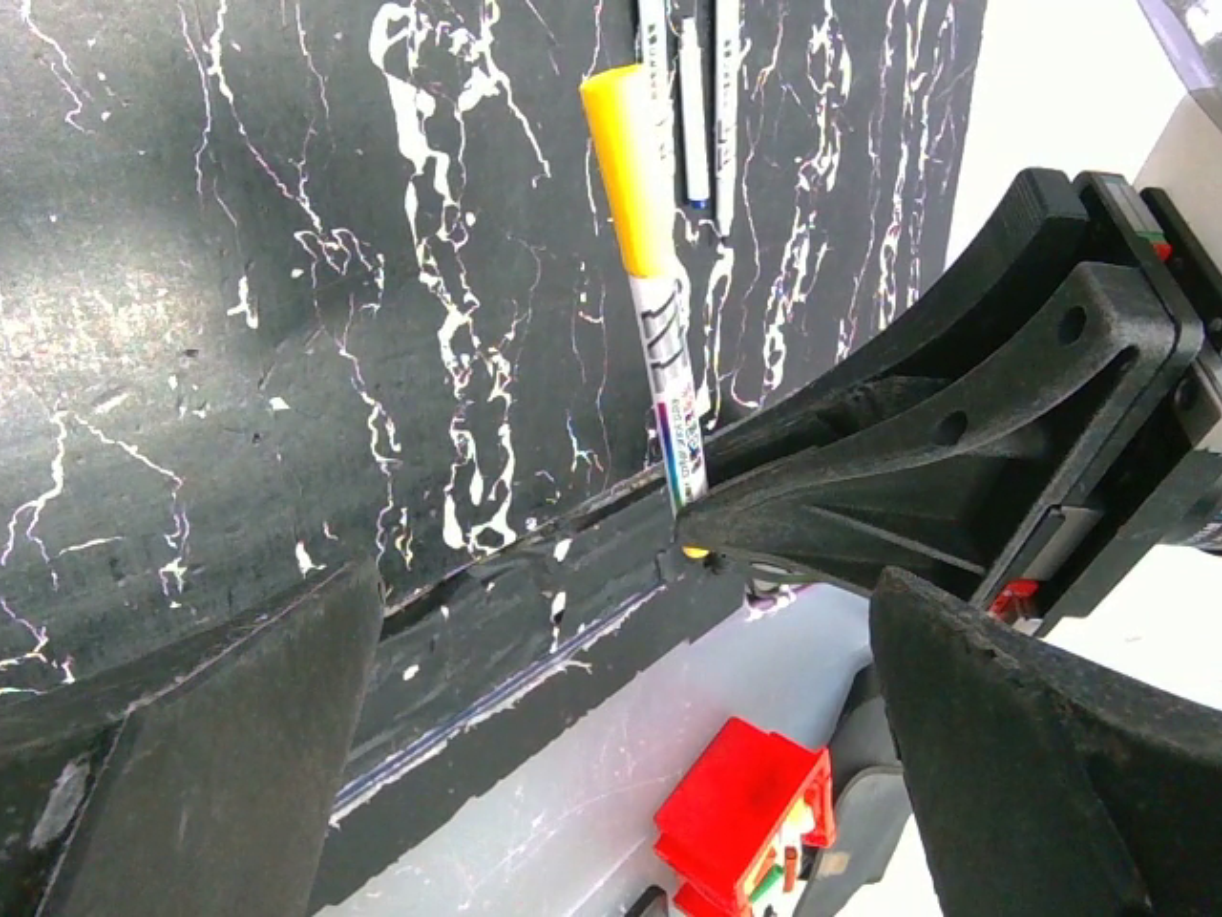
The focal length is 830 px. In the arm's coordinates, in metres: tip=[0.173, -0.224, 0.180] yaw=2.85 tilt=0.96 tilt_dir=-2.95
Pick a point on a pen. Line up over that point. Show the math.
Pen: at (613, 94)
Where the gripper would land: (181, 366)
Gap right in the picture ≈ 0.028 m
Gap up in the picture ≈ 0.076 m
Picture right, in the arm's axes = (cos(yaw), sin(yaw)) = (cos(2.85), sin(2.85)) = (-0.958, 0.287)
Picture up, in the arm's axes = (-sin(yaw), cos(yaw)) = (-0.287, -0.958)
Move = gap right × picture right + gap up × picture up = 0.028 × (-0.958, 0.287) + 0.076 × (-0.287, -0.958) = (-0.049, -0.065) m
New position = tip + move = (0.173, -0.224) + (-0.049, -0.065) = (0.124, -0.289) m
Length of the move = √((-0.049)² + (-0.065)²) = 0.081 m
Lined up to begin with (within 0.02 m)? 0.081 ≥ 0.02, so no
